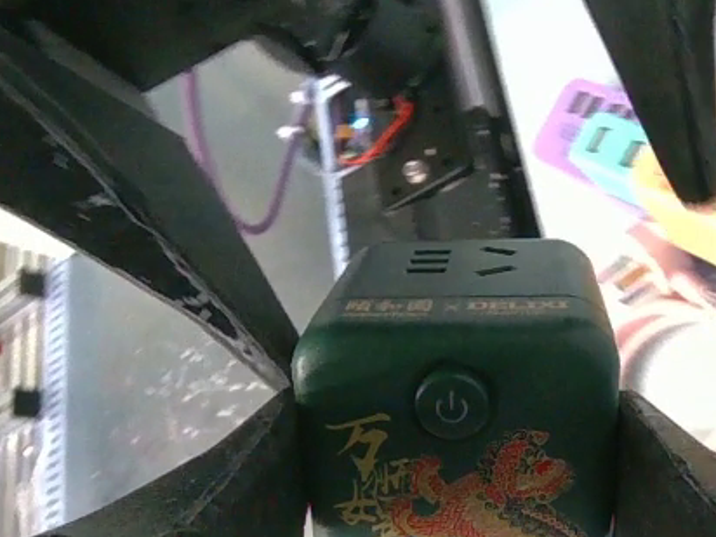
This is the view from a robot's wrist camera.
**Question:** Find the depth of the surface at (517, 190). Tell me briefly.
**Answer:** Along the camera's viewing axis, the surface at (517, 190) is 43.6 centimeters out.

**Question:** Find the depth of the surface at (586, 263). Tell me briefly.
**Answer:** Along the camera's viewing axis, the surface at (586, 263) is 15.1 centimeters out.

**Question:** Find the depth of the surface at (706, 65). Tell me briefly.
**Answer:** Along the camera's viewing axis, the surface at (706, 65) is 12.9 centimeters out.

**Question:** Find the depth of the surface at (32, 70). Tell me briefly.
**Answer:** Along the camera's viewing axis, the surface at (32, 70) is 10.9 centimeters out.

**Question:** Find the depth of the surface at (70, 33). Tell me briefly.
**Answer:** Along the camera's viewing axis, the surface at (70, 33) is 14.0 centimeters out.

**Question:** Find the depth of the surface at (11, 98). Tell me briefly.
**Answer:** Along the camera's viewing axis, the surface at (11, 98) is 10.6 centimeters out.

